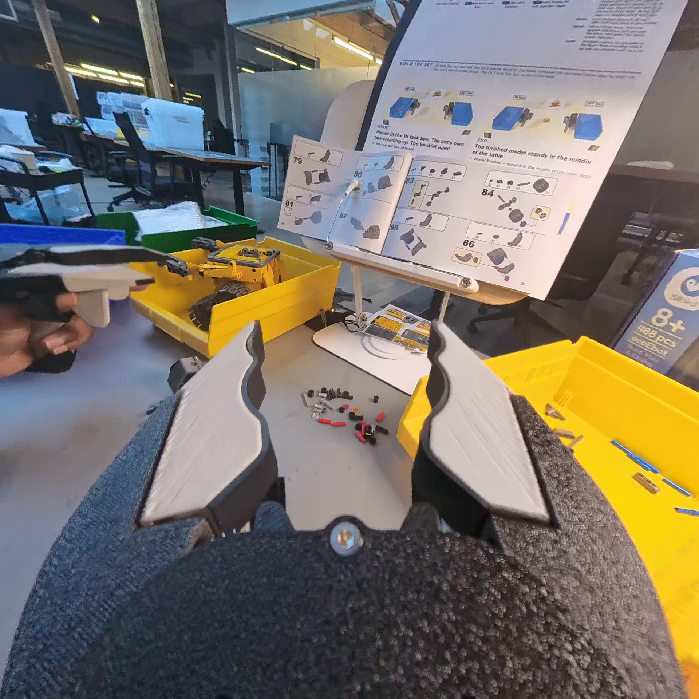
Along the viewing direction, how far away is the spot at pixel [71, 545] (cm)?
Its depth is about 5.4 cm.
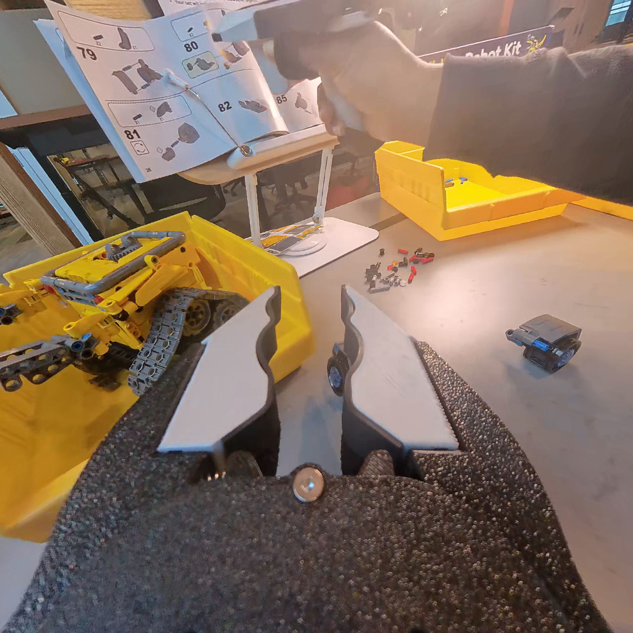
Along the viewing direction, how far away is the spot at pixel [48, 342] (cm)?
Its depth is about 16.8 cm.
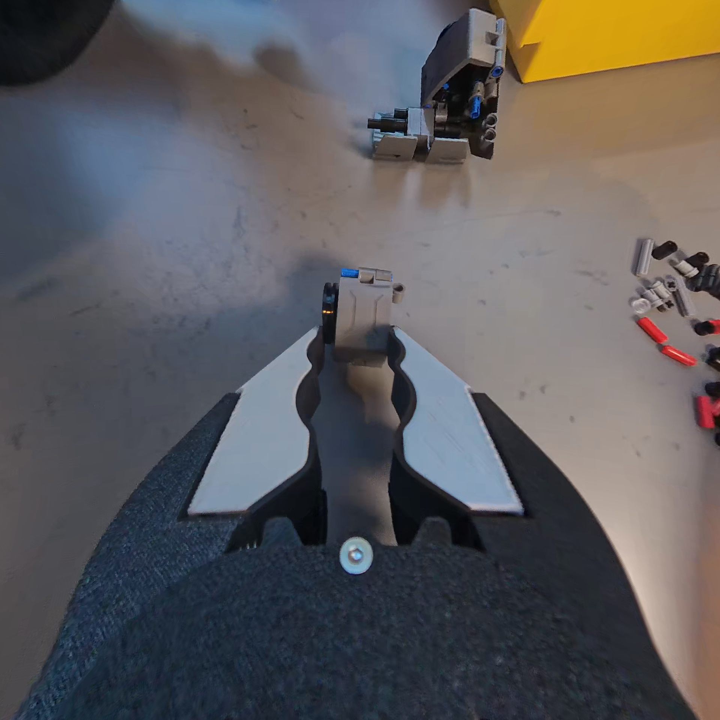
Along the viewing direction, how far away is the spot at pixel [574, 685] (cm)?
Its depth is about 3.9 cm.
